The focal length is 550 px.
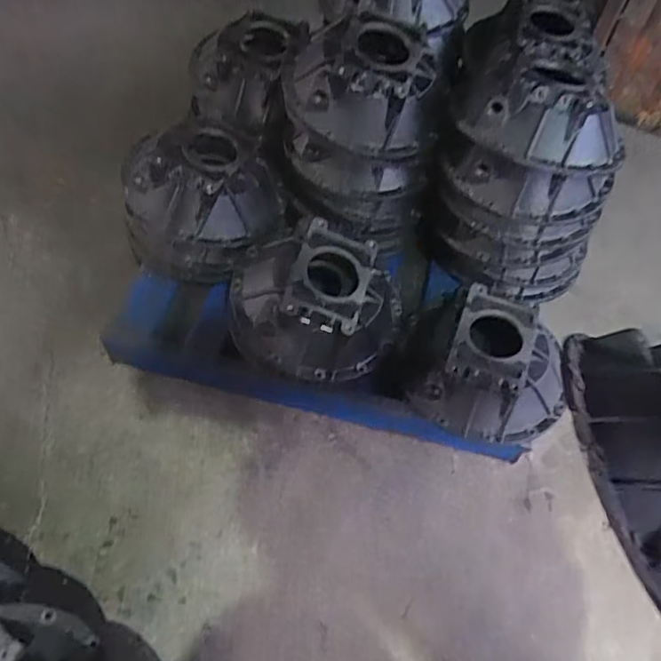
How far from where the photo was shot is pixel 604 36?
88.51 inches

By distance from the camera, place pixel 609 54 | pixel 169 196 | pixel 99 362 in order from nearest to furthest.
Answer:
pixel 169 196 → pixel 99 362 → pixel 609 54

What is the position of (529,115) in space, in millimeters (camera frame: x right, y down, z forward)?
(398, -428, 1106)

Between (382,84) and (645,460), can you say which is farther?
(382,84)

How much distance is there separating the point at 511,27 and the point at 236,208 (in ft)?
3.26

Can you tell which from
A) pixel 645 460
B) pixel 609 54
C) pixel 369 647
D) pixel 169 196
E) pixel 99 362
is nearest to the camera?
pixel 645 460

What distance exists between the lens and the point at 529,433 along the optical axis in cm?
118.3

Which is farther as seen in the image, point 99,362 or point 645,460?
point 99,362

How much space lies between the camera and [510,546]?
1184mm

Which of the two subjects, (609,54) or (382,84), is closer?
(382,84)

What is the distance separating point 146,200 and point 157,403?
0.46 m

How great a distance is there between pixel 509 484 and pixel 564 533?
147mm

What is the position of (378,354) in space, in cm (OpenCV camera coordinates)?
(10.6, 5.5, 123.9)

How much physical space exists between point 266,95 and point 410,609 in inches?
47.02

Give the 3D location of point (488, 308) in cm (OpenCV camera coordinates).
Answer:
(35.6, -4.9, 125.2)

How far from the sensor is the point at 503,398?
1.14 metres

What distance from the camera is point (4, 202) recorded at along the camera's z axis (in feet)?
4.76

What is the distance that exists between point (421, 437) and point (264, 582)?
1.533 ft

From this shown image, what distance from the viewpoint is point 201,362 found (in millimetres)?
1235

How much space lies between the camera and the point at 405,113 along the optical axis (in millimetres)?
1186

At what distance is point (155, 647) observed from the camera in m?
1.02

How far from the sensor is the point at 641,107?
6.802ft

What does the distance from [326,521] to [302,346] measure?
14.95 inches
